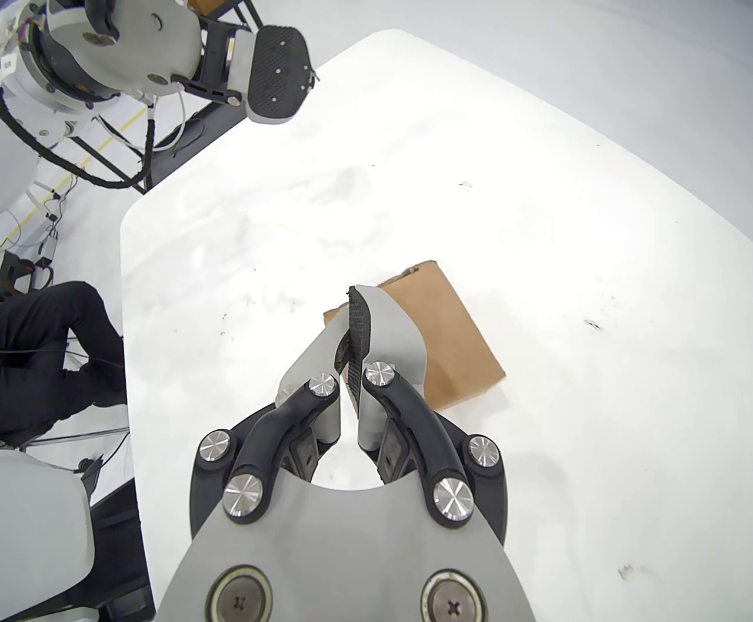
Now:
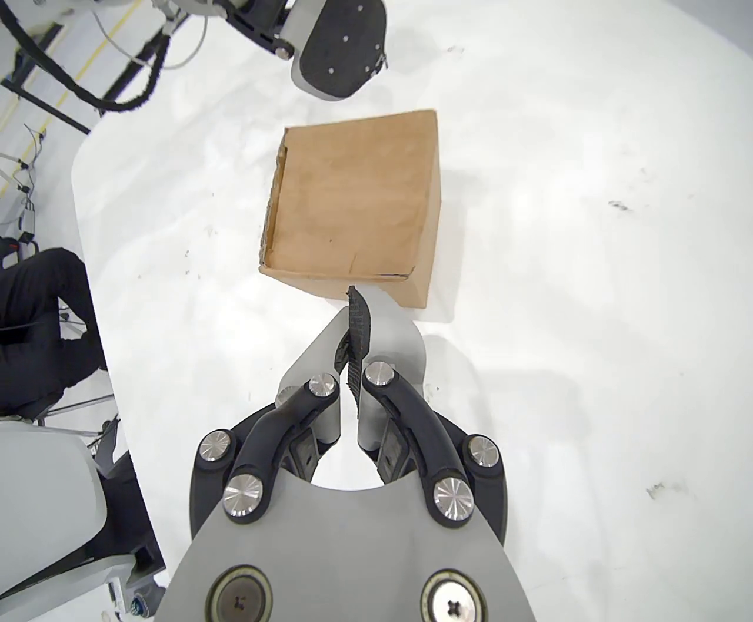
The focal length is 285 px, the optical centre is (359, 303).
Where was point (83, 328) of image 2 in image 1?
[84, 361]
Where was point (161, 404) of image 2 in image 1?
[177, 456]
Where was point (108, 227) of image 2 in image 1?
[151, 280]
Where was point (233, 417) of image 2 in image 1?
hidden
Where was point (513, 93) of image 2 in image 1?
[511, 223]
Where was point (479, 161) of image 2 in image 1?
[483, 274]
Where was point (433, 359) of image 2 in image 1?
hidden
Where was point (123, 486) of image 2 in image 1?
[100, 533]
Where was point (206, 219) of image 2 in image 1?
[246, 289]
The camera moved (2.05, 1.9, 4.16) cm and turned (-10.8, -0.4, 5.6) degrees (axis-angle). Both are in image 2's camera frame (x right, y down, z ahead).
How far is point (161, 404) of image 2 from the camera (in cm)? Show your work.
Match in image 1: (177, 456)
Lens distortion: small
With the camera's turn undone = (177, 456) rotated by (10.8, 0.4, -5.6) degrees = (206, 407)
Parallax in x = 206 − 161 = 45 px
Pixels from centre = 206 − 359 = -153 px
Depth = (focal length × move right − pixels from centre × move ahead) ÷ parallax = (285 × 2.05 − (-153) × 4.16) ÷ 45 = (584.25 − (-636.48)) ÷ 45 = 1220.73 ÷ 45 = 27.1 cm
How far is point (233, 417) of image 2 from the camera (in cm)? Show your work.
Match in image 1: hidden, so can't triangulate
Depth by eye ≈ 23.3 cm
